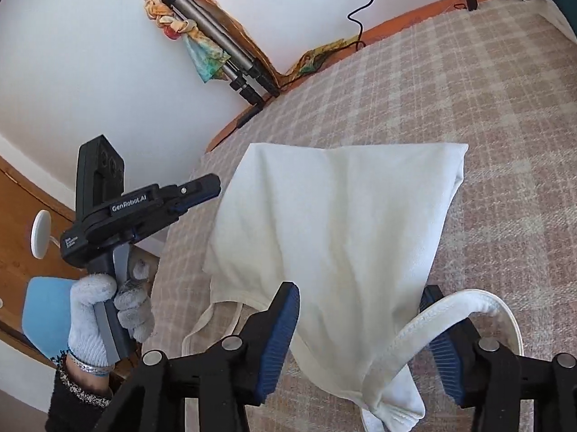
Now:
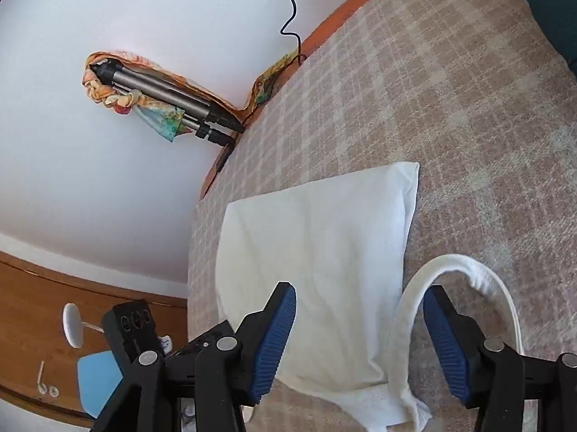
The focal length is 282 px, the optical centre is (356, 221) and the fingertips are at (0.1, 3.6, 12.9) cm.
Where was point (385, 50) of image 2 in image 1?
[451, 56]
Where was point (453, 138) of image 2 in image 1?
[504, 132]
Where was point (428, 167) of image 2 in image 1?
[479, 149]
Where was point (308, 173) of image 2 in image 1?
[352, 138]
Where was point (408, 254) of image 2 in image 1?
[449, 215]
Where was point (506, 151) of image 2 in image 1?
[547, 150]
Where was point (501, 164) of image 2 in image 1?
[541, 158]
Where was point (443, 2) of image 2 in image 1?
[510, 34]
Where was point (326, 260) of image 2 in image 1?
[356, 219]
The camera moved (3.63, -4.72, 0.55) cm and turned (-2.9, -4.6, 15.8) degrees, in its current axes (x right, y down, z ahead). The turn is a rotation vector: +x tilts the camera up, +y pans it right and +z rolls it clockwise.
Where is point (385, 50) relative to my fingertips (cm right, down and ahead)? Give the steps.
Same point in image 1: (451, 56)
Lens distortion: too large to triangulate
Estimated depth ≈ 21.5 cm
Right of the camera ≈ 2.5 cm
Down from the camera ≈ -15.1 cm
From the fingertips = (right, down, depth) - fingertips = (2.5, -15.1, 21.5) - (0.1, 3.6, 12.9) = (2.4, -18.7, 8.6) cm
Between the fingers? no
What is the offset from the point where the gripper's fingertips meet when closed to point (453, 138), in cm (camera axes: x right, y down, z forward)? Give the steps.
Same point in image 1: (504, 132)
Lens distortion: too large to triangulate
Estimated depth ≈ 15.4 cm
Right of the camera ≈ 5.7 cm
Down from the camera ≈ -4.9 cm
From the fingertips = (right, down, depth) - fingertips = (5.7, -4.9, 15.4) - (0.1, 3.6, 12.9) = (5.6, -8.5, 2.5) cm
Between the fingers? no
